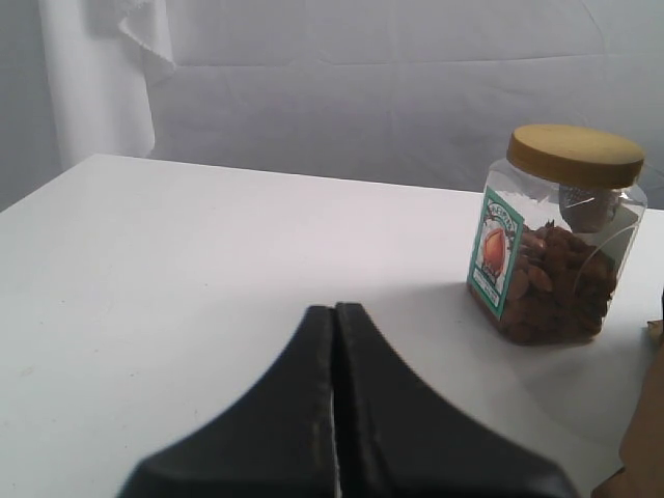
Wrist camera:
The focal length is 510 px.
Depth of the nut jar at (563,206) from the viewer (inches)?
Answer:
That's 13.3 in.
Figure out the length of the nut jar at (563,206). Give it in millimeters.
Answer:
Around 166 mm long.
